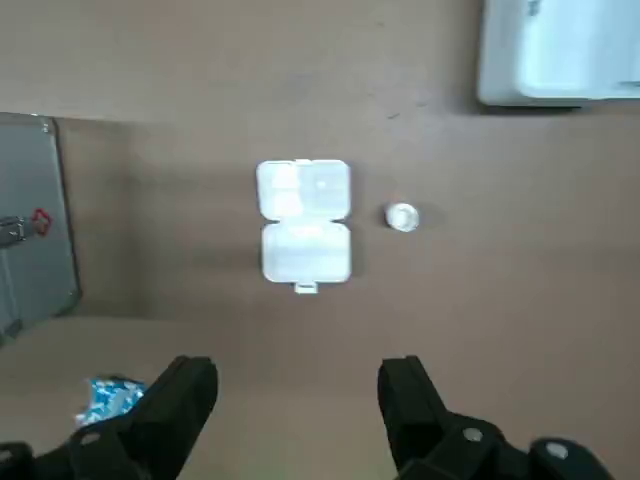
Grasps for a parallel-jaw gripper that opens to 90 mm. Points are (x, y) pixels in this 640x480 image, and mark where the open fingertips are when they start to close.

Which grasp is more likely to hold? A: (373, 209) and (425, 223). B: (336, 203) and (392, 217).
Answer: A

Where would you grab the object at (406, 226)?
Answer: [[383, 228], [417, 200]]

